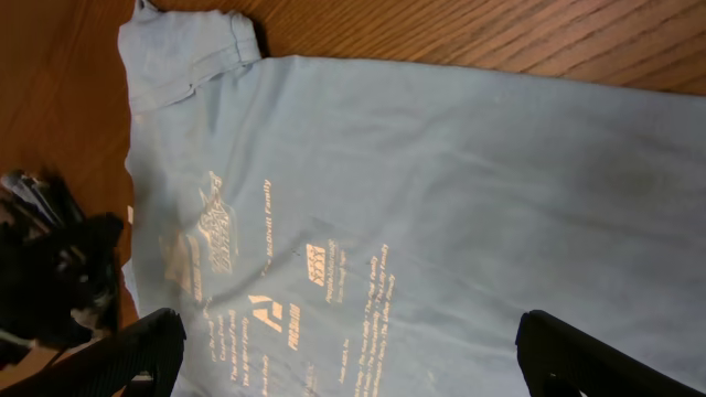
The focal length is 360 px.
Q1. Is the fingertip distance to the T-shirt located at (386, 203) shorter than 0.41 meters?
A1. yep

